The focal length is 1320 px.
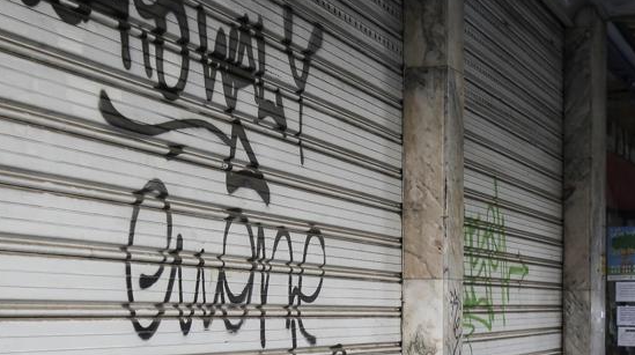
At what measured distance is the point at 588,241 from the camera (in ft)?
28.1

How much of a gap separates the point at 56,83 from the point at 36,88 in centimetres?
8

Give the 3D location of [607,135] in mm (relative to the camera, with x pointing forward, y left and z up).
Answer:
(11618, -2533, 361)

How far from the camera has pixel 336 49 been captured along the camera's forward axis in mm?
4928

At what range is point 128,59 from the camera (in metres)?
3.47

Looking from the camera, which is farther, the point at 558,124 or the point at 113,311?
the point at 558,124

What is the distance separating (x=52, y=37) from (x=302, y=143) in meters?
1.60

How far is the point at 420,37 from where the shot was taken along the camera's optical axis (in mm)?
5617

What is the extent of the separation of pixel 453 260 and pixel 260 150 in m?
1.59

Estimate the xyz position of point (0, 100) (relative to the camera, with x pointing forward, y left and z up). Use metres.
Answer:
(2.93, 0.70, 0.17)

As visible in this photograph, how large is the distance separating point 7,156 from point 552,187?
5.87m

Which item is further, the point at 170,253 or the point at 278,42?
the point at 278,42

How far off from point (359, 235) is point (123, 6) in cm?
188

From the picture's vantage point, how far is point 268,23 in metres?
4.36

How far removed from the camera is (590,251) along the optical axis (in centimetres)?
855

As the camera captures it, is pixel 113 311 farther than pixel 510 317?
No

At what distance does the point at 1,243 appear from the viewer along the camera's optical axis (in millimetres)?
2904

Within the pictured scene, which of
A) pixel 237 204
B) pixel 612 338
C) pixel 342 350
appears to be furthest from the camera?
pixel 612 338

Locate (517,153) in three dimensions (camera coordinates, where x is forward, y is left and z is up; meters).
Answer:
(7.47, -1.12, 0.14)

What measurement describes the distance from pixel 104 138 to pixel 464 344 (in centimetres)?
338

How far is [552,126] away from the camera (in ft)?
27.6

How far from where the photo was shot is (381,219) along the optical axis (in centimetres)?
535

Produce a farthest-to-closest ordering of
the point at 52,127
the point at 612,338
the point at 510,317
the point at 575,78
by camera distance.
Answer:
1. the point at 612,338
2. the point at 575,78
3. the point at 510,317
4. the point at 52,127
